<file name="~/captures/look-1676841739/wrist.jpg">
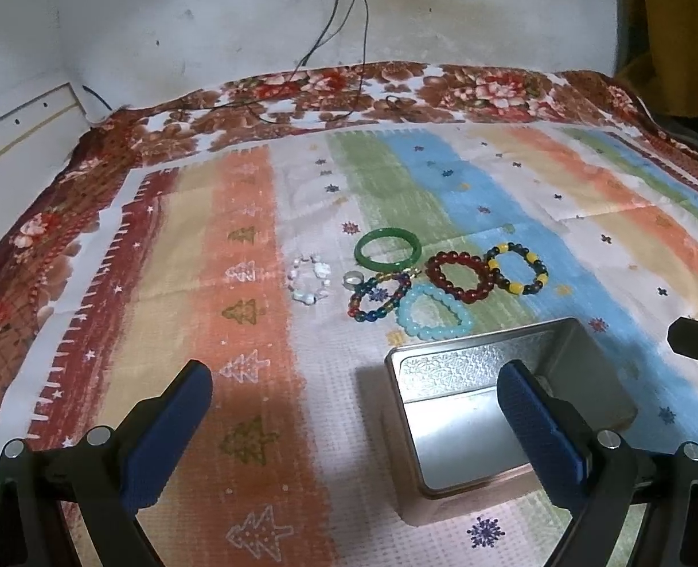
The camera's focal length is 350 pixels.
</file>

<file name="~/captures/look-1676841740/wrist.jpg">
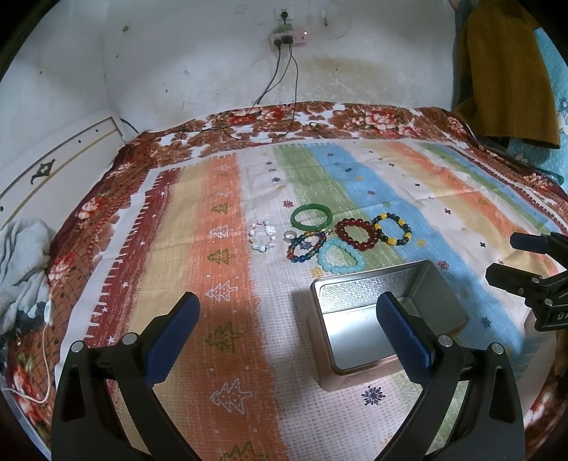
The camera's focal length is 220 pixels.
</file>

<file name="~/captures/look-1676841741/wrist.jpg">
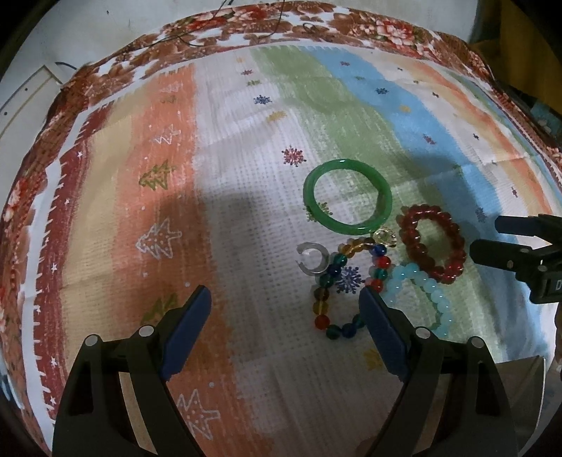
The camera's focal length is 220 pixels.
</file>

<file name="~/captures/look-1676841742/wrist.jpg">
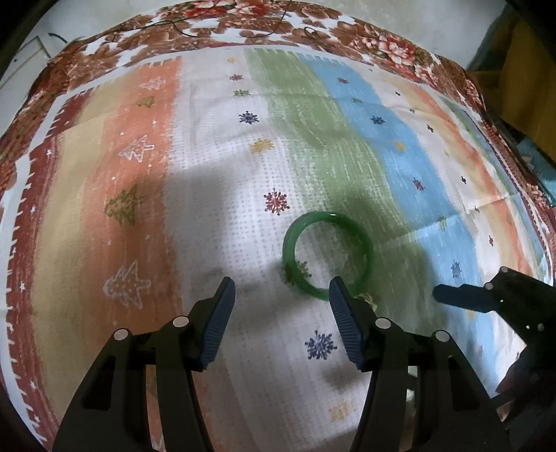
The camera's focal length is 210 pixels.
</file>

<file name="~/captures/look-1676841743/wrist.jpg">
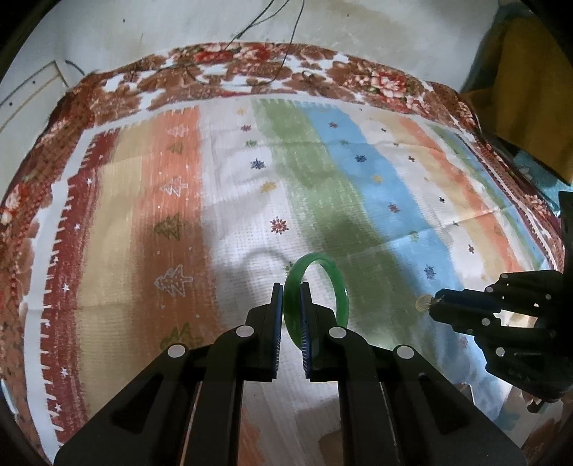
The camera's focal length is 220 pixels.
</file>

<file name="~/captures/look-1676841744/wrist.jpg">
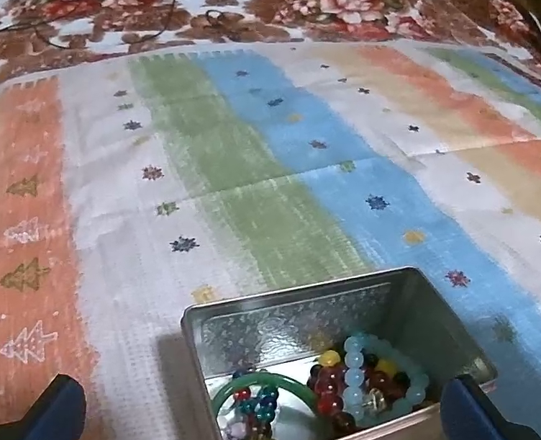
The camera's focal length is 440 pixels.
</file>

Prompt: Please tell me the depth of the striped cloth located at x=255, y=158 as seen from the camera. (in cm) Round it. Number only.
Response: 47

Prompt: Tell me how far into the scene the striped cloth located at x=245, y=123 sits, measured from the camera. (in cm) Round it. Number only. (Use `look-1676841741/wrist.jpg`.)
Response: 21

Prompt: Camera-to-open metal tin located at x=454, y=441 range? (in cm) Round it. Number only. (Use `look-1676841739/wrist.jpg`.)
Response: 22

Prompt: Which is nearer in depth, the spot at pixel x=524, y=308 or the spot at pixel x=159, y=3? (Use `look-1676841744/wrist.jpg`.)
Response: spot at pixel x=524, y=308

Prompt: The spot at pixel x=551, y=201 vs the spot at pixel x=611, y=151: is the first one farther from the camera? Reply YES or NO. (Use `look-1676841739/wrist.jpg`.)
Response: NO

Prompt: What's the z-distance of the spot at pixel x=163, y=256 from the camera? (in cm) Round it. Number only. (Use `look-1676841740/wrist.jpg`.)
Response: 33

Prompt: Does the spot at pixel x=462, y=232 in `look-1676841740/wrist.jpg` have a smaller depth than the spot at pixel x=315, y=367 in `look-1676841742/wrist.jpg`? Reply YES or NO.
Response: NO

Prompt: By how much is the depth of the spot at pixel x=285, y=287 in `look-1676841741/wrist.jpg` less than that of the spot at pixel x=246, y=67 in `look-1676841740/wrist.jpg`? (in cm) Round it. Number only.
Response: 69

